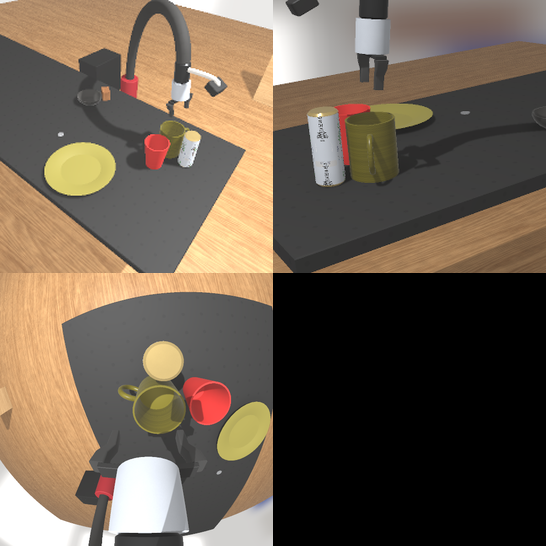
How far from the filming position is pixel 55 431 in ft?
4.518

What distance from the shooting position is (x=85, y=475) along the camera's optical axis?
4.971ft

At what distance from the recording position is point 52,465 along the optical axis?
169.0 cm

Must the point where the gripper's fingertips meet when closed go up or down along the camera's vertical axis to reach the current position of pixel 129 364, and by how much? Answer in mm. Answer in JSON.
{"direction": "up", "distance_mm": 132}

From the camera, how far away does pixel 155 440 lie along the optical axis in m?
0.368

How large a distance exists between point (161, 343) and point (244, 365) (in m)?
0.276

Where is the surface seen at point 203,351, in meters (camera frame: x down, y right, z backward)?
(-0.134, 0.151, -0.257)

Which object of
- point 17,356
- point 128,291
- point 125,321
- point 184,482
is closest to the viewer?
point 125,321

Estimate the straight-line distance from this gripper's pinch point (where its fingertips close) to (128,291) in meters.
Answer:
1.131

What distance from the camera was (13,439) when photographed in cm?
162.6

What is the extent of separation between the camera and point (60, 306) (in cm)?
81.8

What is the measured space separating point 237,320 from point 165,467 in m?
0.366

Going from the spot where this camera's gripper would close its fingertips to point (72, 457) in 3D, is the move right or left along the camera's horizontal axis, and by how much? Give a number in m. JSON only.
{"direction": "left", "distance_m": 0.863}

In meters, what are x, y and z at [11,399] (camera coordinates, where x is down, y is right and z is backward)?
(-0.140, -1.748, -1.276)

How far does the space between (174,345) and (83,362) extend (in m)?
0.234

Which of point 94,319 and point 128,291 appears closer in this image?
point 94,319

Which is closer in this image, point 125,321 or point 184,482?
point 125,321

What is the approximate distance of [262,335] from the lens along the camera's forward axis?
0.205m

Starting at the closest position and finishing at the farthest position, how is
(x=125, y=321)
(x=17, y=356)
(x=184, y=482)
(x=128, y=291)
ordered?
(x=125, y=321)
(x=184, y=482)
(x=128, y=291)
(x=17, y=356)

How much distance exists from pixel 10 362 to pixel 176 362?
1.950 m

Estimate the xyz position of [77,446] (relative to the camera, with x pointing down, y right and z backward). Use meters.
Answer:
(0.441, -0.706, -1.433)

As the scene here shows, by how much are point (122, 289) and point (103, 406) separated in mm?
1031

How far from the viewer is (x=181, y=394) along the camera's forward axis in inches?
12.02

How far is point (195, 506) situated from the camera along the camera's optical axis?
1.789 feet

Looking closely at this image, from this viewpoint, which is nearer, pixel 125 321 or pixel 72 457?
pixel 125 321

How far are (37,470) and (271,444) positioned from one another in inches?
160.59

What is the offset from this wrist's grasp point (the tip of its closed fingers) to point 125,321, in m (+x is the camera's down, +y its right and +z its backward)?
(-0.224, -0.043, -0.088)
